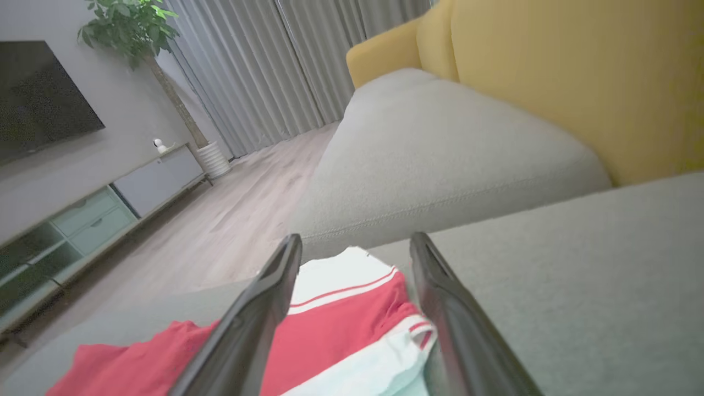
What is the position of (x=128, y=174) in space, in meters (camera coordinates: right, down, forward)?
(-1.660, -0.342, 1.968)

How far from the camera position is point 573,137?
43.3cm

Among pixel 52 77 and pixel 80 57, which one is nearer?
pixel 52 77

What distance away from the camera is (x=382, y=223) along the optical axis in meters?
0.442

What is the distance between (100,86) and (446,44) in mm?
2813

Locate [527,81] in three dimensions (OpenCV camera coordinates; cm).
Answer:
(38.5, -30.6, 58.7)

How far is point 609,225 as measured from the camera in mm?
222

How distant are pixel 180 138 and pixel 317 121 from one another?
1.551m

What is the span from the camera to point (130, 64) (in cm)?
254.8

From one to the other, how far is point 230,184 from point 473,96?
2.309 meters

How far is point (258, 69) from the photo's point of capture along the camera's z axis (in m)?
3.140

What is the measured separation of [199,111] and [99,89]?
1153 millimetres

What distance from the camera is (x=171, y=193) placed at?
2.299 metres

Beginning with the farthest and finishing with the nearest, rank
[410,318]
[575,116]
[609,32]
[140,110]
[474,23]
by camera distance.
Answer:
1. [140,110]
2. [474,23]
3. [575,116]
4. [609,32]
5. [410,318]

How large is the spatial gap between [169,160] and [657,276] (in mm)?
2888

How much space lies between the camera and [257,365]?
68 millimetres

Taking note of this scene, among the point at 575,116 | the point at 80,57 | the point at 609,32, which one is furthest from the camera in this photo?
the point at 80,57

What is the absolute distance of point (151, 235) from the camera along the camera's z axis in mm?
2104

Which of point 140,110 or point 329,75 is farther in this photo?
point 329,75

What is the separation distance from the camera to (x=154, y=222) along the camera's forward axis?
2430 millimetres

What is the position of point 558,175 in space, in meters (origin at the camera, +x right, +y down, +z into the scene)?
(0.294, -0.064, 0.382)

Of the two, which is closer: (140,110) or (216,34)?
(140,110)

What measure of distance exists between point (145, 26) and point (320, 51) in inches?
65.10
